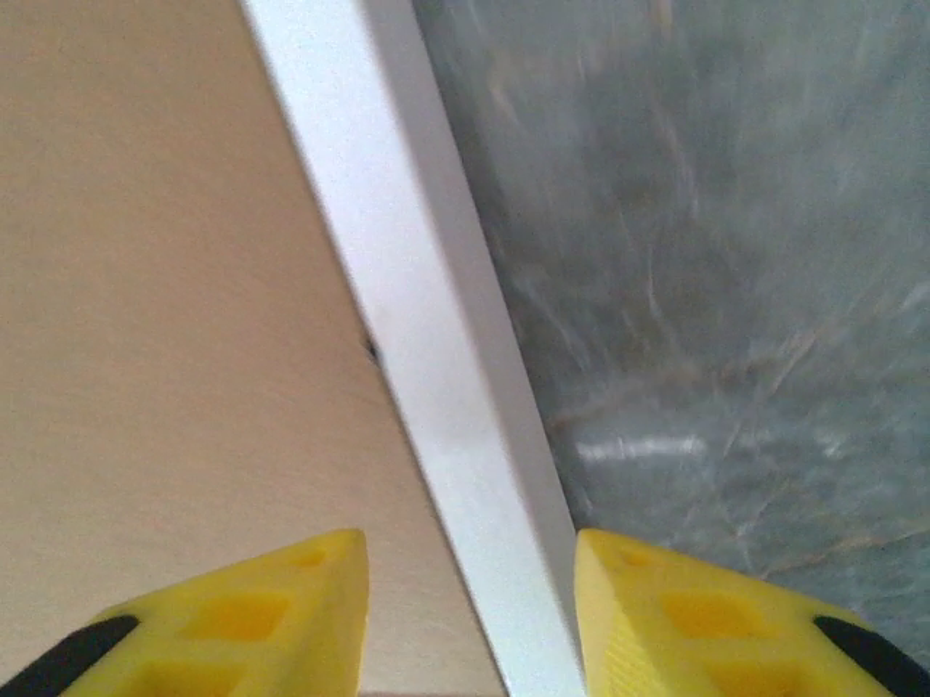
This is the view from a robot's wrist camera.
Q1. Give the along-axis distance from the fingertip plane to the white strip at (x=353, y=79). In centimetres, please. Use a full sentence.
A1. Depth-wise, along the approach, the white strip at (x=353, y=79) lies in front of the fingers by 3.6 cm.

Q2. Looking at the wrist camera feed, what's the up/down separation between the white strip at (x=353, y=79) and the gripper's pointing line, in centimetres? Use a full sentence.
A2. For the arm to point straight at the white strip at (x=353, y=79), its up/down shift in the gripper's own frame is 7.1 cm up.

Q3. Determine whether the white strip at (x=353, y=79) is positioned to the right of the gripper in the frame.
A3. No.

